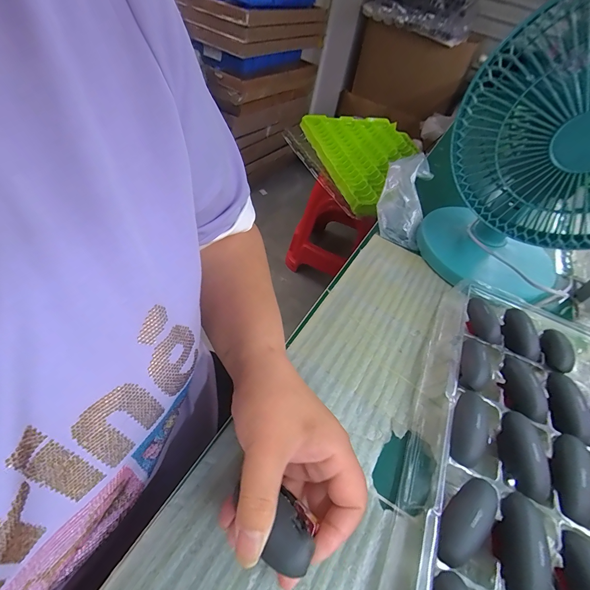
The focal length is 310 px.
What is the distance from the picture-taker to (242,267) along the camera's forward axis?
0.299 meters

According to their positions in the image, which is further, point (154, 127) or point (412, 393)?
point (412, 393)

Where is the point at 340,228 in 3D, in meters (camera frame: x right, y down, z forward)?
(0.222, -0.325, 1.545)

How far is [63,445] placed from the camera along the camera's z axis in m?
0.165

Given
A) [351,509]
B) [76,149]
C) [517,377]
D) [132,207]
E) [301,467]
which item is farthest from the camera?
[517,377]

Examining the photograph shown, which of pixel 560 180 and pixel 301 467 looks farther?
pixel 560 180

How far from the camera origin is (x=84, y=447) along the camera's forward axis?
17.4 cm

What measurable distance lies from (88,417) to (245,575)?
0.155 metres

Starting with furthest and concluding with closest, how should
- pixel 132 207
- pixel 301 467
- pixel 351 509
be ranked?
pixel 301 467
pixel 351 509
pixel 132 207

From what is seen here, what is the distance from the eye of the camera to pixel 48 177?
13.8 cm

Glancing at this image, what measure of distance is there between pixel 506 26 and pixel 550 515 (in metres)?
1.971

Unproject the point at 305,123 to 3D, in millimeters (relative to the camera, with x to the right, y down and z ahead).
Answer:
(41, -641, 1177)

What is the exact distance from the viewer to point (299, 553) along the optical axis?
0.178 meters

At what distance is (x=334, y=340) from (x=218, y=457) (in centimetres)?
16.2

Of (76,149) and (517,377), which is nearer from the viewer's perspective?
(76,149)

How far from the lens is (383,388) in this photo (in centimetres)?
32.0

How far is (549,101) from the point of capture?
295 mm

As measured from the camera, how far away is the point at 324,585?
0.712ft

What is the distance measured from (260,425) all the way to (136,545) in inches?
5.13

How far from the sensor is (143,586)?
0.669 feet

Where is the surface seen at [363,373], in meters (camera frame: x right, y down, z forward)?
(0.071, 0.081, 0.328)

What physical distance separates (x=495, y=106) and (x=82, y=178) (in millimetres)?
383

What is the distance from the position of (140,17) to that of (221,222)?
0.151 meters
